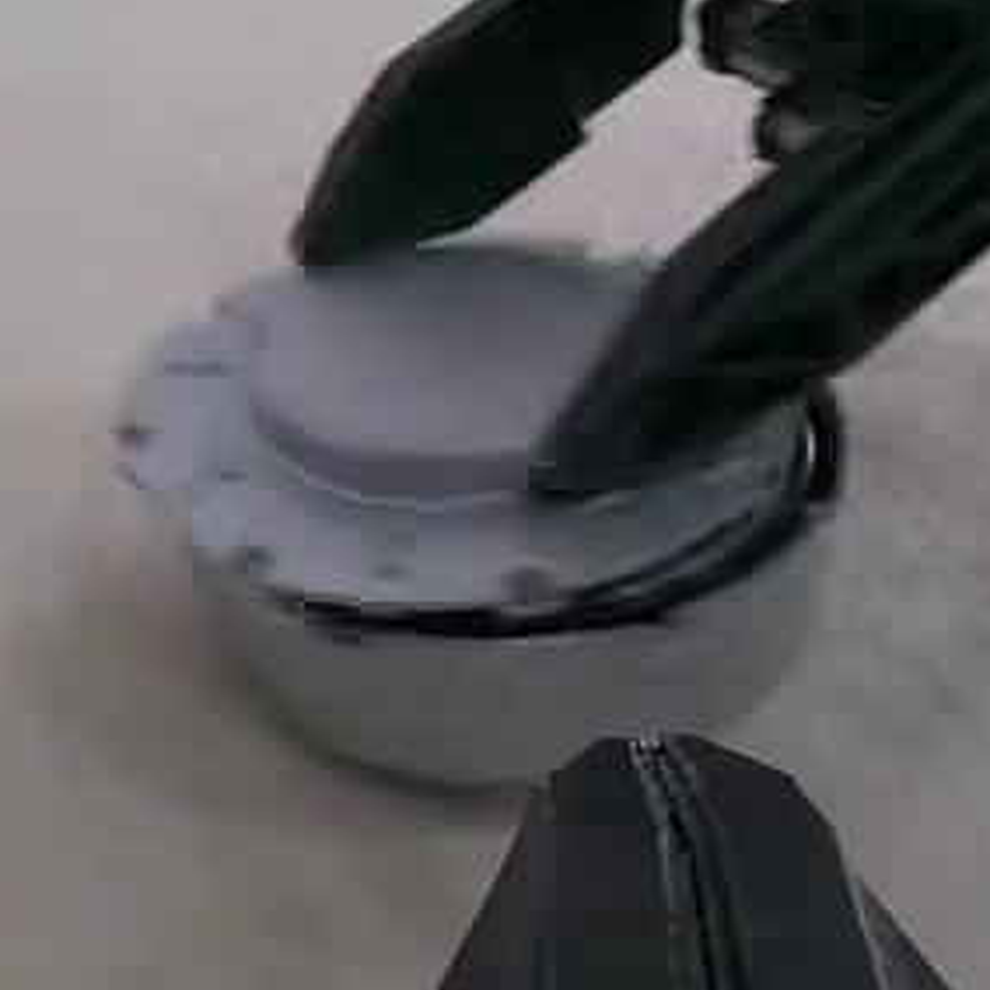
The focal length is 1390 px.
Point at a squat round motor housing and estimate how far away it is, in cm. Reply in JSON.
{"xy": [453, 631], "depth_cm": 16.3}
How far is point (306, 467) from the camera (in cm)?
17.8
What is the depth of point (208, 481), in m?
0.18
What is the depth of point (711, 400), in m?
0.16
